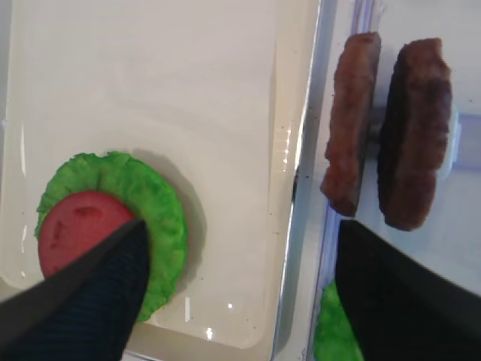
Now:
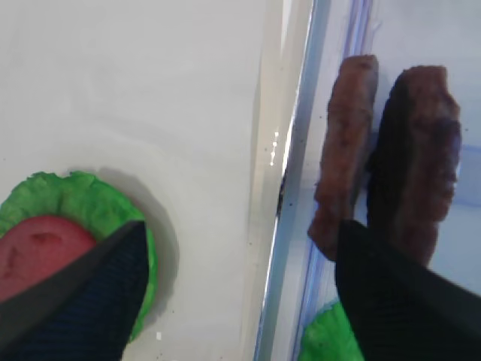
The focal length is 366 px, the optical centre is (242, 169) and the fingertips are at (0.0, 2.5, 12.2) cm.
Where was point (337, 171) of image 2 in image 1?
[344, 130]
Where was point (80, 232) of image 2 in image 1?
[118, 205]
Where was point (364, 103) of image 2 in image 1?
[366, 70]
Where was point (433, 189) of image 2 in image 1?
[428, 141]
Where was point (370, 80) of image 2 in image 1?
[371, 51]
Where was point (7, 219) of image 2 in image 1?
[52, 197]
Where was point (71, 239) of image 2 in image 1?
[110, 212]
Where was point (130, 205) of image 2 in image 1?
[161, 180]
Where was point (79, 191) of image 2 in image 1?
[116, 169]
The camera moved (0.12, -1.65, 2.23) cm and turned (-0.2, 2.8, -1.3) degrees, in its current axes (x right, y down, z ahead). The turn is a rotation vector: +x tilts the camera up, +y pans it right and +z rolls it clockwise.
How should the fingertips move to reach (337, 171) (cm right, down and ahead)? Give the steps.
In image 1: (344, 130)
Lens distortion: small
With the camera's turn undone = (344, 130) rotated by (0.2, -2.8, 1.3) degrees = (326, 131)
Shift in y = 131 - 171 = -40 px
Pixels from centre = 131 - 169 = -38 px
Depth = (focal length × move down - pixels from centre × move ahead) / shift = (366 × (-1.65) - (-38) × 2.23) / (-40) = (-603.9 - (-84.74)) / (-40) = -519.16 / (-40) = 13.0 cm
Right of the camera = (x - centre x) × depth / focal length = (337 - 242) × 13.0 / 366 = 3.4 cm
Down from the camera = (y - centre y) × depth / focal length = (171 - 169) × 13.0 / 366 = 0.1 cm
From the fingertips = (right, down, depth) - fingertips = (3.4, 0.1, 13.0) - (0.0, 2.5, 12.2) = (3.4, -2.4, 0.8) cm
Would the fingertips close on that exact spot? no
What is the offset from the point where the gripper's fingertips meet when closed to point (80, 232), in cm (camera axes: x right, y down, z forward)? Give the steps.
In image 1: (118, 205)
Lens distortion: small
With the camera's turn undone = (118, 205) rotated by (0.2, -2.8, 1.3) degrees = (97, 201)
Shift in y = 201 - 232 = -31 px
Pixels from centre = 201 - 169 = 32 px
Depth = (focal length × move down - pixels from centre × move ahead) / shift = (366 × (-1.65) - 32 × 2.23) / (-31) = (-603.9 - 71.36) / (-31) = -675.26 / (-31) = 21.8 cm
Right of the camera = (x - centre x) × depth / focal length = (80 - 242) × 21.8 / 366 = -9.6 cm
Down from the camera = (y - centre y) × depth / focal length = (232 - 169) × 21.8 / 366 = 3.8 cm
From the fingertips = (right, down, depth) - fingertips = (-9.6, 3.8, 21.8) - (0.0, 2.5, 12.2) = (-9.6, 1.3, 9.6) cm
Would the fingertips close on that exact spot? no
